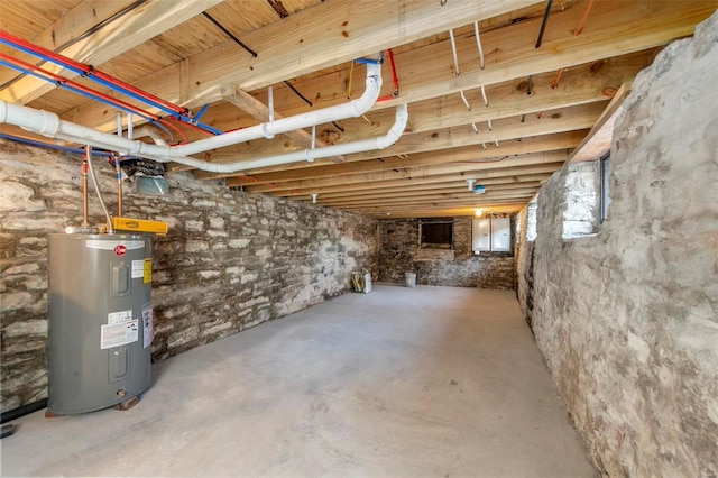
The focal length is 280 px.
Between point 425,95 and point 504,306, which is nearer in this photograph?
point 425,95

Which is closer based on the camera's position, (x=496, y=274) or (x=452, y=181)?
(x=452, y=181)

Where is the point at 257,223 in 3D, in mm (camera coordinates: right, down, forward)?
(-1433, -214, 3965)

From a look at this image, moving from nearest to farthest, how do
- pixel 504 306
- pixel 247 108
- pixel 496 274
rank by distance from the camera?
1. pixel 247 108
2. pixel 504 306
3. pixel 496 274

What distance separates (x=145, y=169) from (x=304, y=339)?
2.38 m

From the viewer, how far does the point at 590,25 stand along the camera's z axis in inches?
42.9

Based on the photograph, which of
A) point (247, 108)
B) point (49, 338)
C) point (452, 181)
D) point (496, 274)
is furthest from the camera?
point (496, 274)

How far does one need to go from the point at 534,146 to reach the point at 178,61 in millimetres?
2393

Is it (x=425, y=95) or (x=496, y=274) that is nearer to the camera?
(x=425, y=95)

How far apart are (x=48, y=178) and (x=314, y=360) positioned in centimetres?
259

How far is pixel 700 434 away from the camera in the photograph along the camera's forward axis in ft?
2.75

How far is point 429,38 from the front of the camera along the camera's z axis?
136 centimetres

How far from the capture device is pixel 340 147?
1.95 m

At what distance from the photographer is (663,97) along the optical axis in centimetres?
107

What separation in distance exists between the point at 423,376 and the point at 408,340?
2.92ft

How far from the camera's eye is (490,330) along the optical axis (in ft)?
12.5

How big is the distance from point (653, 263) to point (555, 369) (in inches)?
66.4

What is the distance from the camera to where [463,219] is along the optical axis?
7527 mm

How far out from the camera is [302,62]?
46.6 inches

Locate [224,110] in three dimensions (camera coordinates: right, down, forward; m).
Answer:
(-0.93, -0.89, 1.95)

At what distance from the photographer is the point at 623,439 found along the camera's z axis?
1.24 meters

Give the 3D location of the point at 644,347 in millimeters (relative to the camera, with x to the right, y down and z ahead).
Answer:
(1132, 429, 1114)

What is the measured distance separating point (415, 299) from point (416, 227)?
276 centimetres
